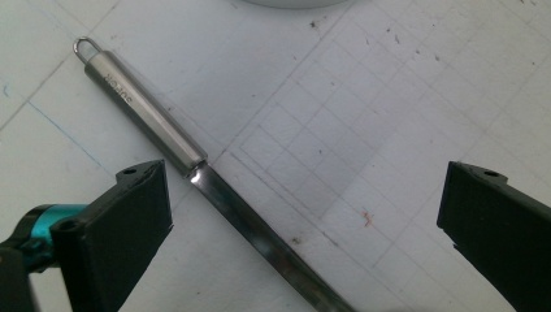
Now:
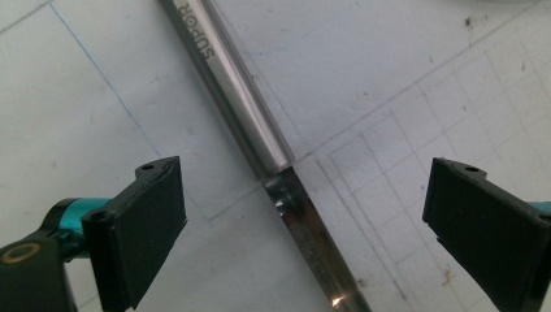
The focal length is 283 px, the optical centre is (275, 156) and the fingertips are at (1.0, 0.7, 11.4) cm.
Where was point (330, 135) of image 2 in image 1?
[236, 133]
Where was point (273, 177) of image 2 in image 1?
[193, 171]
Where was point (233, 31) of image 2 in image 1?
[148, 82]
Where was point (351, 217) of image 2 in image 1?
[271, 190]
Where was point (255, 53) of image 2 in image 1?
[167, 92]
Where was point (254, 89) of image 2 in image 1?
[167, 115]
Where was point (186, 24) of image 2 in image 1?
[111, 86]
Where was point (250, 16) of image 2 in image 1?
[157, 69]
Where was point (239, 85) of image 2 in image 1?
[155, 115]
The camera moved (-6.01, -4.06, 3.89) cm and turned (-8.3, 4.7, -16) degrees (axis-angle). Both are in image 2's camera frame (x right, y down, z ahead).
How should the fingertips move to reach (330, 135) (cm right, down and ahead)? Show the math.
Same point in image 1: (236, 133)
Lens distortion: small
With the camera's turn undone = (236, 133) rotated by (8.3, -4.7, 16) degrees = (225, 77)
Disparity in x = 225 - 330 = -105 px
Pixels from centre = 225 - 275 = -50 px
Depth = (focal length · move right - pixels from centre · move ahead) / disparity = (283 · (-6.01) - (-50) · 3.89) / (-105) = (-1700.83 - (-194.5)) / (-105) = -1506.33 / (-105) = 14.3 cm
Right of the camera = (x - centre x) · depth / focal length = (330 - 275) · 14.3 / 283 = 2.8 cm
Down from the camera = (y - centre y) · depth / focal length = (135 - 156) · 14.3 / 283 = -1.1 cm
From the fingertips = (right, down, depth) - fingertips = (2.8, -1.1, 14.3) - (1.0, 0.7, 11.4) = (1.8, -1.8, 2.9) cm
Between the fingers? no
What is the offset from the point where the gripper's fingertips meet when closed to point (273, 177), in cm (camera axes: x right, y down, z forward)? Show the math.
Same point in image 1: (193, 171)
Lens distortion: small
With the camera's turn undone = (193, 171) rotated by (8.3, -4.7, 16) degrees = (171, 103)
Disparity in x = 171 - 273 = -102 px
Pixels from centre = 171 - 275 = -104 px
Depth = (focal length · move right - pixels from centre · move ahead) / disparity = (283 · (-6.01) - (-104) · 3.89) / (-102) = (-1700.83 - (-404.56)) / (-102) = -1296.27 / (-102) = 12.7 cm
Right of the camera = (x - centre x) · depth / focal length = (273 - 275) · 12.7 / 283 = -0.1 cm
Down from the camera = (y - centre y) · depth / focal length = (177 - 156) · 12.7 / 283 = 0.9 cm
From the fingertips = (right, down, depth) - fingertips = (-0.1, 0.9, 12.7) - (1.0, 0.7, 11.4) = (-1.1, 0.2, 1.3) cm
Between the fingers? maybe
